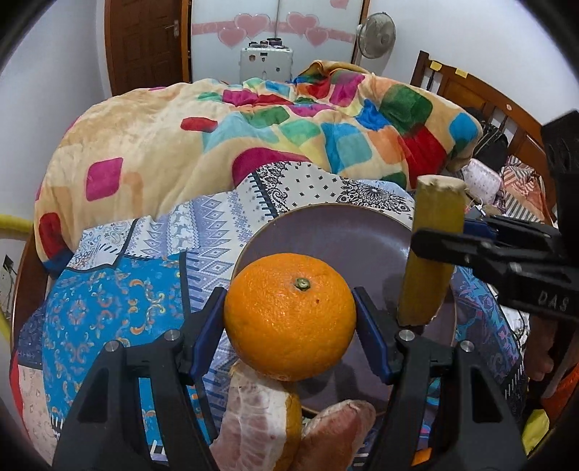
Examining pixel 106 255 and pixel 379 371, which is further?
pixel 106 255

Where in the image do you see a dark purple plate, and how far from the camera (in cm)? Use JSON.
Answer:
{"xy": [343, 232], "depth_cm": 21.6}

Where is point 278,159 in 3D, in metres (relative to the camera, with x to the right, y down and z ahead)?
(-0.018, -0.112, 0.325)

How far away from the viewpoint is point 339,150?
445mm

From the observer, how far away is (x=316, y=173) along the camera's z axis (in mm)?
331

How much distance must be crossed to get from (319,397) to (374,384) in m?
0.042

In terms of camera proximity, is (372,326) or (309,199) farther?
(309,199)

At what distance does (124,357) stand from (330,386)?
0.124 metres

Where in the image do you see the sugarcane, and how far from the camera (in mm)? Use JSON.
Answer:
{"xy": [427, 288], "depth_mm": 129}

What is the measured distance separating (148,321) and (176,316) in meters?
0.027

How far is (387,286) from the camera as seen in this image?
0.183 m

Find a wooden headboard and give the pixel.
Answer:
(481, 94)

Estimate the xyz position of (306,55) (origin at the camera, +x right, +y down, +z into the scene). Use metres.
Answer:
(0.136, -1.513, 1.448)

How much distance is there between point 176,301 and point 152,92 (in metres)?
0.773

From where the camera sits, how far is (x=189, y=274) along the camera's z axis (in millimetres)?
184

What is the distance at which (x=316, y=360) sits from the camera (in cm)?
7.9

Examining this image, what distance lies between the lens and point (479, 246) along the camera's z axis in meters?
0.088

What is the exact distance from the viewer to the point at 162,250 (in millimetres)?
275

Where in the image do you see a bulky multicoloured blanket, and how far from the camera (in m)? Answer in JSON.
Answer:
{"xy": [290, 123], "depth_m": 0.459}

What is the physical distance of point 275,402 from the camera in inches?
3.61

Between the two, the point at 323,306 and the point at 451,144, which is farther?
the point at 451,144
